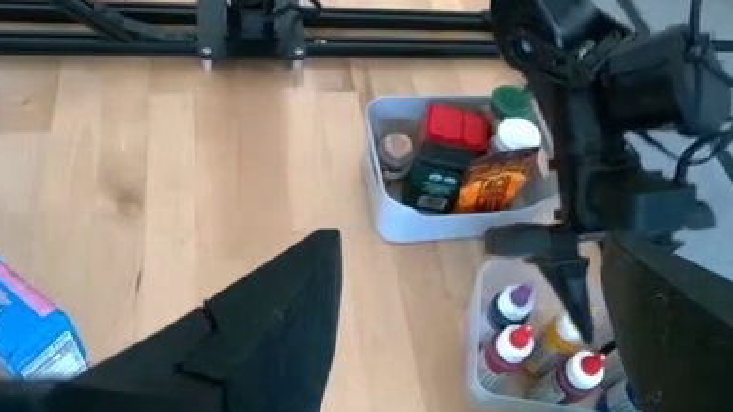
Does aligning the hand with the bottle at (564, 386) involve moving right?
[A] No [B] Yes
[B] Yes
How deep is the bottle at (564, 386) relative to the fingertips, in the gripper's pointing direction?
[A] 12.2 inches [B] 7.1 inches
[A] 12.2 inches
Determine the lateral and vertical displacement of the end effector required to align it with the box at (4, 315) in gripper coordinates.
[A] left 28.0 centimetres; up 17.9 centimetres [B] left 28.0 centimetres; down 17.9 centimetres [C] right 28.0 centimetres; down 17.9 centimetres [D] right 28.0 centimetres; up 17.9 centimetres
[B] left 28.0 centimetres; down 17.9 centimetres
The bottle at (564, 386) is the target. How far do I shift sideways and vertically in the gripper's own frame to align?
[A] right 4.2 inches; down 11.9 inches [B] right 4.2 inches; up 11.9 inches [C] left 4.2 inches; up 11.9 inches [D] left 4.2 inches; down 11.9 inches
[A] right 4.2 inches; down 11.9 inches
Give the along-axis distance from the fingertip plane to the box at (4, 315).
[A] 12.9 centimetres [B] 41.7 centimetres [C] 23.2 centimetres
[C] 23.2 centimetres
